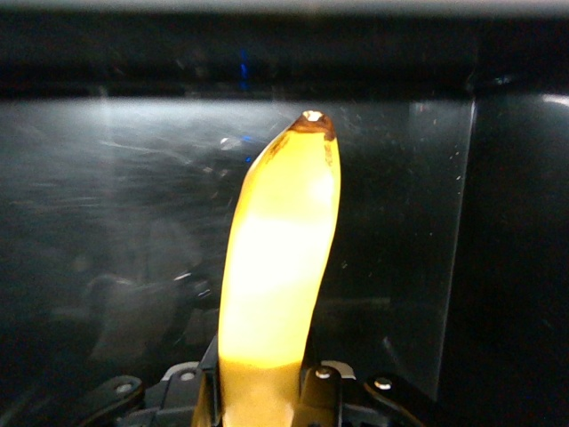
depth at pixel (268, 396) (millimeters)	110
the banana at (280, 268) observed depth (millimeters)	106
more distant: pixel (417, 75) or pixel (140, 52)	pixel (417, 75)
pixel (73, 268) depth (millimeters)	186
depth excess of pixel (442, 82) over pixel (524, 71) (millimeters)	25
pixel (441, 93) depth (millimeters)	176
